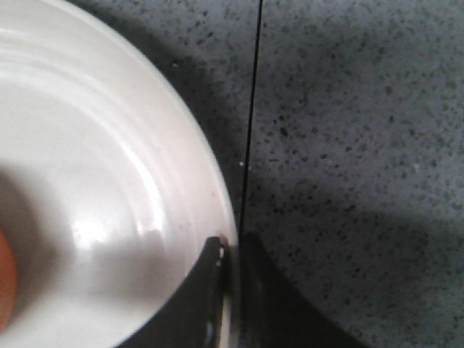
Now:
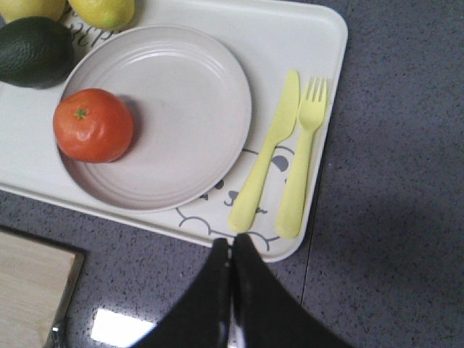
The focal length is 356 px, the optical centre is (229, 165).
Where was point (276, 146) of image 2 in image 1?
out of view
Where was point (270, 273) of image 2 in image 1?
on the gripper
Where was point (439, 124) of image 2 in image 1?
out of view
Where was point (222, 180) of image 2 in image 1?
out of view
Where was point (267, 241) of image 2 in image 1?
out of view
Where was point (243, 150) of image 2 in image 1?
out of view
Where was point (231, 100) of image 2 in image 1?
out of view
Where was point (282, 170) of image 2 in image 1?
out of view
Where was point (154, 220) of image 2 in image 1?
out of view
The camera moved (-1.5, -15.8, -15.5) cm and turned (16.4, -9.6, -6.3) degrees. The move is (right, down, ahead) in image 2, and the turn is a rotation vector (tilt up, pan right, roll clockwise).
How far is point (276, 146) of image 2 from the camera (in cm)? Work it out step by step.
Same point in image 1: out of view, so can't triangulate
Depth by eye ~ 34.7 cm
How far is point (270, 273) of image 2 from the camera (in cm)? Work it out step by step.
Same point in image 1: it moves with the camera, so can't triangulate
Depth by eye ~ 8.8 cm
